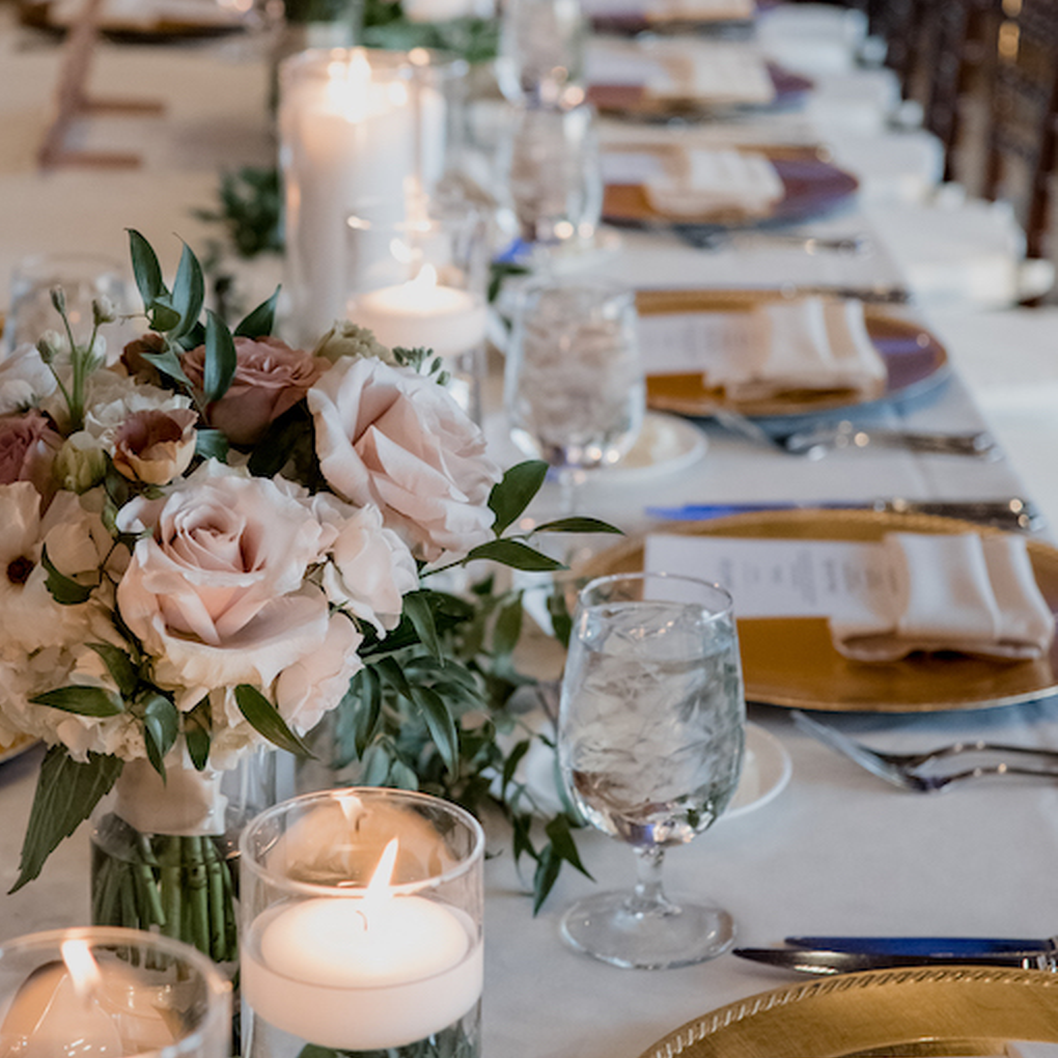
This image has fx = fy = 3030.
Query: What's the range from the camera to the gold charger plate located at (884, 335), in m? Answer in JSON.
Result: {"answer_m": 2.96}
